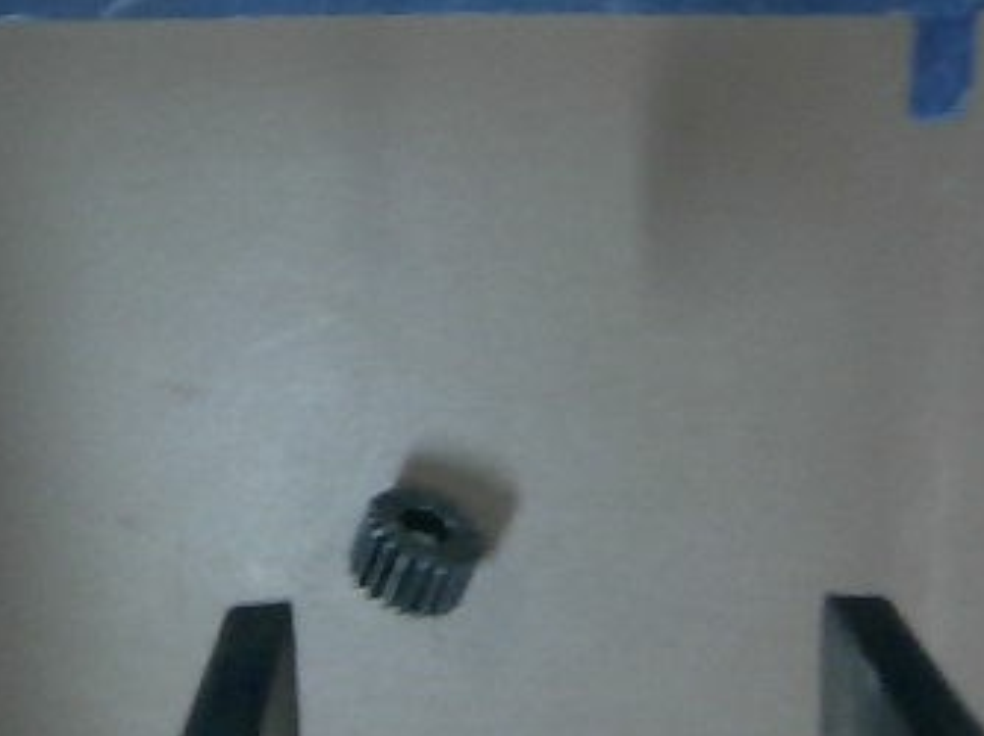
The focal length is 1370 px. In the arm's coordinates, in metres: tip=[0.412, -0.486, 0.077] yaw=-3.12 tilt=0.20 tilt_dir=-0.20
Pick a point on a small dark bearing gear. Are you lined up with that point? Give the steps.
Small dark bearing gear: at (419, 552)
Where the gripper would land: (612, 471)
Error right in the image: about -0.034 m
Error up in the image: about -0.014 m
Image right, in the arm's axes = (cos(yaw), sin(yaw)) = (cos(-3.12), sin(-3.12)) = (-1.000, -0.022)
Image up, in the arm's axes = (-sin(yaw), cos(yaw)) = (0.022, -1.000)
Move = error right * image right + error up * image up = -0.034 * (-1.000, -0.022) + (-0.014) * (0.022, -1.000) = (0.034, 0.015) m
Target = tip + move = (0.412, -0.486) + (0.034, 0.015) = (0.446, -0.471) m
Length of the move = sqrt(0.034^2 + 0.015^2) = 0.037 m
Lined up (within 0.02 m)? 0.037 >= 0.02, so no
